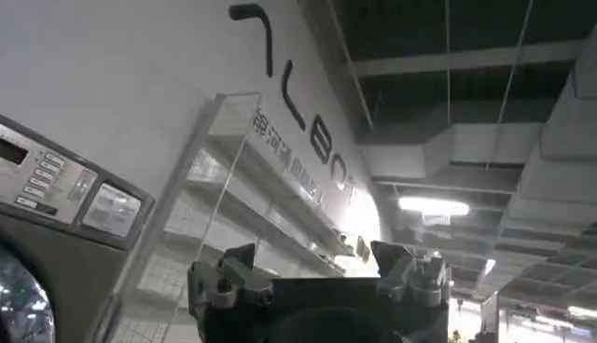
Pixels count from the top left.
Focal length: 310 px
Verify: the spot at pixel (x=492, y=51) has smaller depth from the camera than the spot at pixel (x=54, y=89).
Nope
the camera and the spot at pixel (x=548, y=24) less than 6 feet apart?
Nope
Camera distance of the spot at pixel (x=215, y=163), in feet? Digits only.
6.5
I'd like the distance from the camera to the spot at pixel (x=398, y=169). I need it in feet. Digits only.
17.1
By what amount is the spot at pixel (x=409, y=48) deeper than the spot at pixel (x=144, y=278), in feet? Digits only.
6.8
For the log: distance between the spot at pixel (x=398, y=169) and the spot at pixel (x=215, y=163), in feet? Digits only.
12.8
